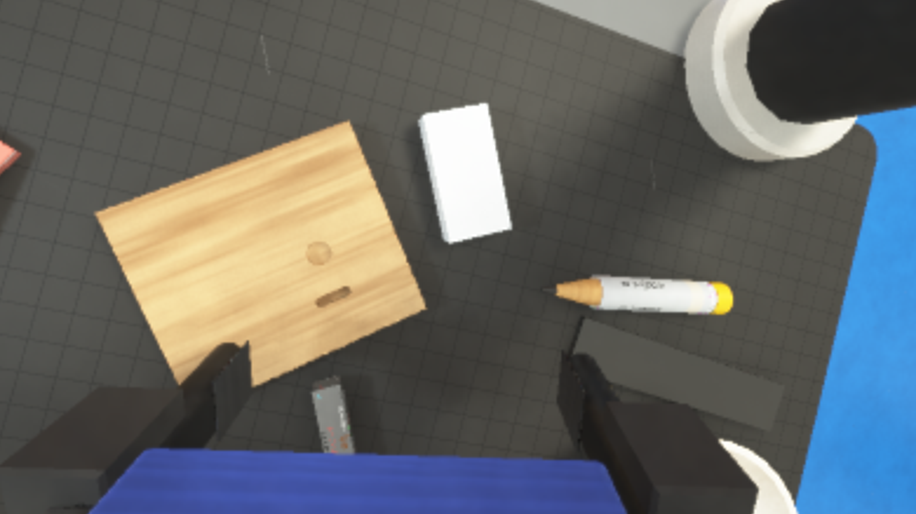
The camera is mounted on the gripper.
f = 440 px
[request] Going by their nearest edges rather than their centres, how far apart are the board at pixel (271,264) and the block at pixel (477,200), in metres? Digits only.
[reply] 0.02
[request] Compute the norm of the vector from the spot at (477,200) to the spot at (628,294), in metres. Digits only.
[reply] 0.08
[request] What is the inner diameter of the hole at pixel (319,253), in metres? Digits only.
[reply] 0.01
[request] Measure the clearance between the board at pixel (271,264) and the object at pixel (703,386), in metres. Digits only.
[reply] 0.07
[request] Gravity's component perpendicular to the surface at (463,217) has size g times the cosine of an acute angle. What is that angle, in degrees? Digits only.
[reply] 0
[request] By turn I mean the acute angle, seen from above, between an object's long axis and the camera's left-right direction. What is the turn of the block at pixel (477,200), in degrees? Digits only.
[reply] 78
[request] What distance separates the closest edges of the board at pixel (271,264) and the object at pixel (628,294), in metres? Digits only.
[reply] 0.05
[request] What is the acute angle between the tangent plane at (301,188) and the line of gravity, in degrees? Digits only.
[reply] 90
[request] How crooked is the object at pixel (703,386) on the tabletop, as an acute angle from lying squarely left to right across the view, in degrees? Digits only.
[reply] 20
